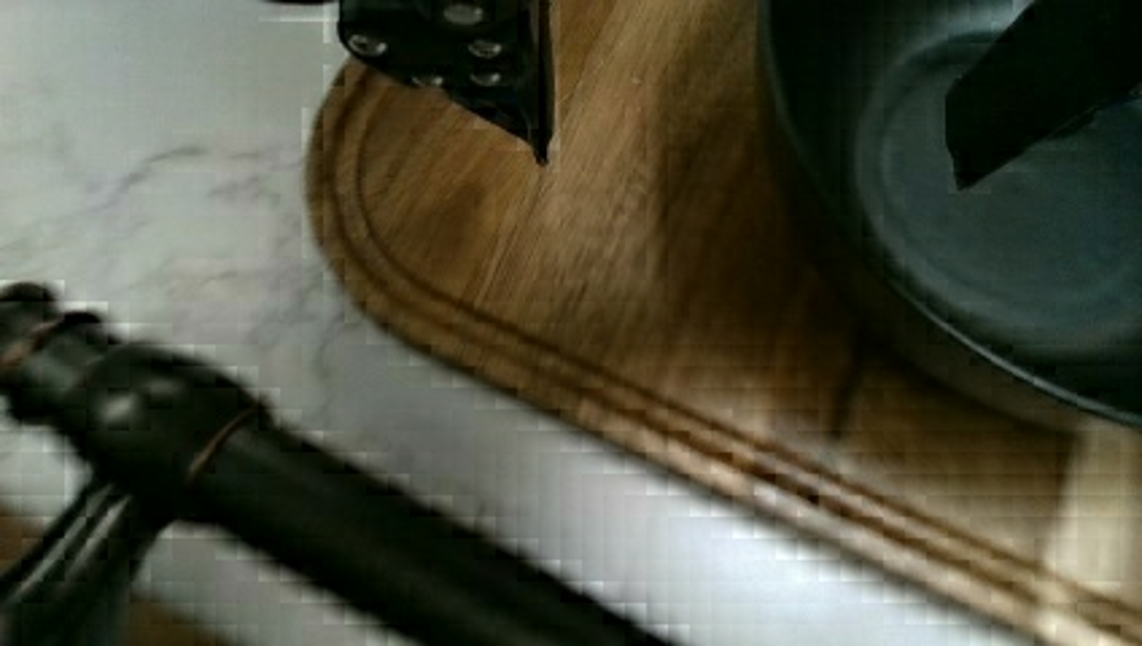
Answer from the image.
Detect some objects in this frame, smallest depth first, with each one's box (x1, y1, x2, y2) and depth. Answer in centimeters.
black pan: [760, 0, 1142, 428], 22.3 cm
wooden cutting board: [307, 0, 1142, 643], 22.6 cm

